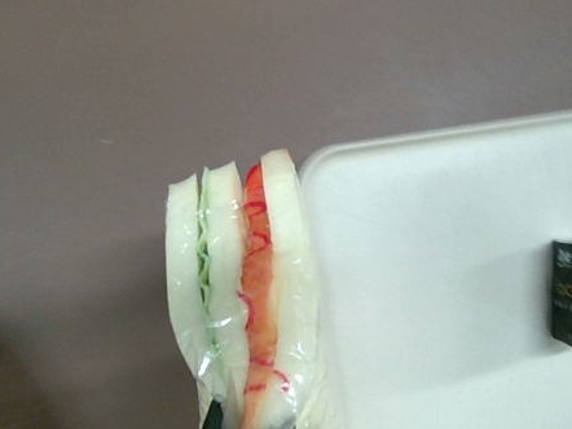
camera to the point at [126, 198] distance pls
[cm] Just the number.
35.4

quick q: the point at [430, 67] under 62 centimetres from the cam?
Yep.

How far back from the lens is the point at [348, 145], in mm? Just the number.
349

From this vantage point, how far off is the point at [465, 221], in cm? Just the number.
35.3

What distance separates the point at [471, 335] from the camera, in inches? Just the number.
13.9

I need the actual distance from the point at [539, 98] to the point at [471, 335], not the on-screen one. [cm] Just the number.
17.9

